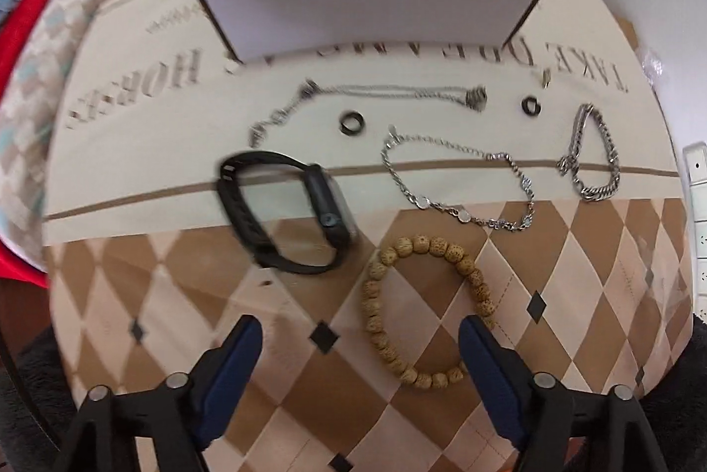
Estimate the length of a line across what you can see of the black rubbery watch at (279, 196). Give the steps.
Physical size ≈ 6.9 cm
Edges: (259, 150), (314, 274)
Size in pixels = sqrt((314 - 259)^2 + (274 - 150)^2) = 136 px
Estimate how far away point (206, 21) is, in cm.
16.2
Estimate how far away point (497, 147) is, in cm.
15.7
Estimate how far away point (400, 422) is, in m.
0.144
